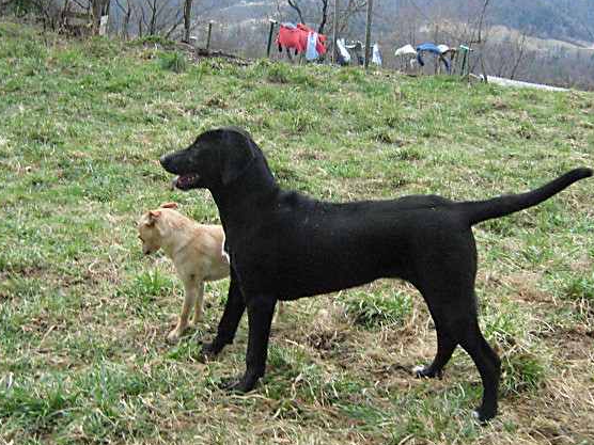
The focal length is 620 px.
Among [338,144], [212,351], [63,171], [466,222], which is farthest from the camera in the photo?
[338,144]

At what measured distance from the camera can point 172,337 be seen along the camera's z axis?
421 cm

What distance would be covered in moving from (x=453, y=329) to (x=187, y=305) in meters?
1.83

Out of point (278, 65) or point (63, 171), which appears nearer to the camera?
point (63, 171)

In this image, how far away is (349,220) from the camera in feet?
11.1

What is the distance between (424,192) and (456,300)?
4.62 m

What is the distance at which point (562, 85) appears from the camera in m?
37.5

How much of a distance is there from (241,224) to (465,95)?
11.3m

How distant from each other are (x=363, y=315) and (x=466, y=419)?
4.51 feet

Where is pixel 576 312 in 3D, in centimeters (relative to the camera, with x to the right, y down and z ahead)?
(205, 66, 463)

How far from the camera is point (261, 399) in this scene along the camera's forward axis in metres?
3.51

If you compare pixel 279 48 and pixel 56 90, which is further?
pixel 279 48

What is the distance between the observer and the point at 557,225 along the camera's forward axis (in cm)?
703

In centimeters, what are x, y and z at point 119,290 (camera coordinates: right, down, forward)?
(-139, 53, 482)

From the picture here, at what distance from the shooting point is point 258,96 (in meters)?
11.5

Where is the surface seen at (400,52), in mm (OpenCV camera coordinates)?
(4050, -6680, 24442)

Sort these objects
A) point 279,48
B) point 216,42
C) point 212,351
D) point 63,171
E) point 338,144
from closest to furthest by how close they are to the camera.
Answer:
1. point 212,351
2. point 63,171
3. point 338,144
4. point 279,48
5. point 216,42

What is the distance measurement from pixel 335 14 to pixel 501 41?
5499 centimetres

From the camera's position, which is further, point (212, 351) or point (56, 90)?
point (56, 90)

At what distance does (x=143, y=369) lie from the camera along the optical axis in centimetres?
367

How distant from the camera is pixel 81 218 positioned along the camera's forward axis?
6.37m

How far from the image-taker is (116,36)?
16180 mm

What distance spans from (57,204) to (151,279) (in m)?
2.59
